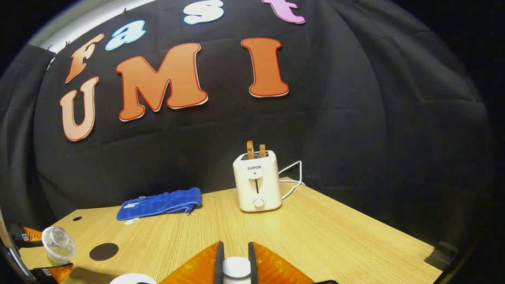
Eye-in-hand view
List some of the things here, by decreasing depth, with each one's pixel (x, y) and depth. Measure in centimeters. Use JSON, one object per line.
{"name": "orange letter", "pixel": [268, 81], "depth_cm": 57.9}
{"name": "orange letter", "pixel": [178, 67], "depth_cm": 54.4}
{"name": "blue towel", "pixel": [186, 201], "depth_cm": 54.1}
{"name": "white toaster", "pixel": [257, 181], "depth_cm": 42.5}

